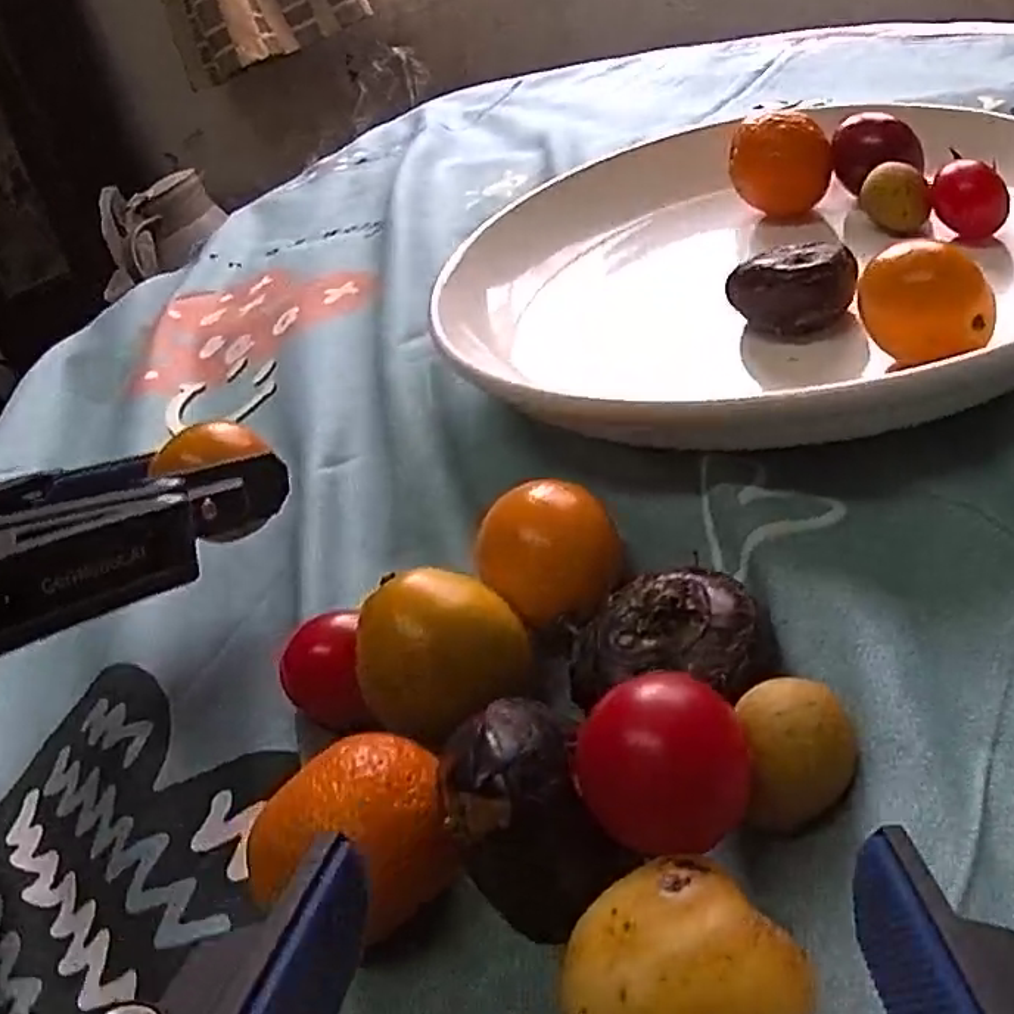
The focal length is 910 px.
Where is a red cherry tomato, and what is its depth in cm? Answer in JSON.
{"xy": [658, 759], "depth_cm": 14.3}
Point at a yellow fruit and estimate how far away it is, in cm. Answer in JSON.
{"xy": [683, 992], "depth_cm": 11.9}
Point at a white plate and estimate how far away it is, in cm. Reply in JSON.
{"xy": [584, 307], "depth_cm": 33.0}
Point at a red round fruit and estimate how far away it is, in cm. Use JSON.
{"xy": [969, 193], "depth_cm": 28.3}
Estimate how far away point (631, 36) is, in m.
1.039
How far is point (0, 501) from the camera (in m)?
0.213
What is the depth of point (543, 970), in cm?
15.8
